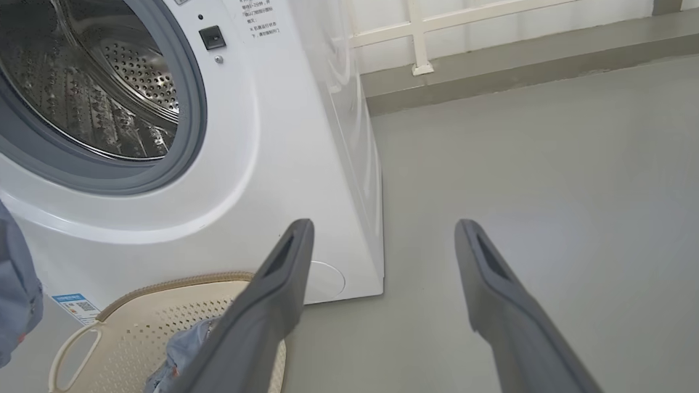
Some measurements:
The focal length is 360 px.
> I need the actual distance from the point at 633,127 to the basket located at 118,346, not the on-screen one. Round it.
110 cm
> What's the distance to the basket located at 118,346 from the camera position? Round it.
57 cm
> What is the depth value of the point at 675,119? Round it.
76 cm
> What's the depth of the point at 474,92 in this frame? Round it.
110 cm
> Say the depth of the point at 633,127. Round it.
78 cm
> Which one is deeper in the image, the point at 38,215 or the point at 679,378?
The point at 38,215
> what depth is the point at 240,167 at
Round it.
46 cm
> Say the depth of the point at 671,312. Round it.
46 cm
